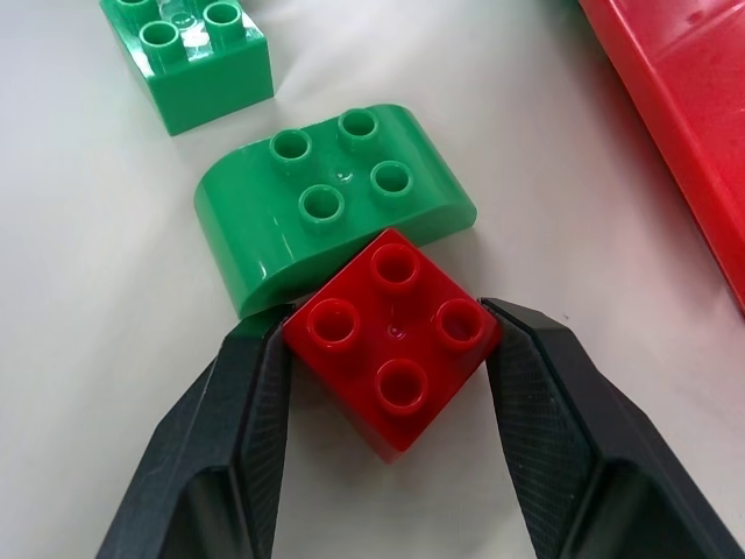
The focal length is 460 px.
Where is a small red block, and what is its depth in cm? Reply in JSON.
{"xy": [395, 337], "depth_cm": 8.5}
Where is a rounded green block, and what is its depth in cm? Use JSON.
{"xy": [332, 204], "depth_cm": 9.3}
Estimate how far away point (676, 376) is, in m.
0.107
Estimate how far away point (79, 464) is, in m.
0.090
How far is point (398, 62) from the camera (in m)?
0.143
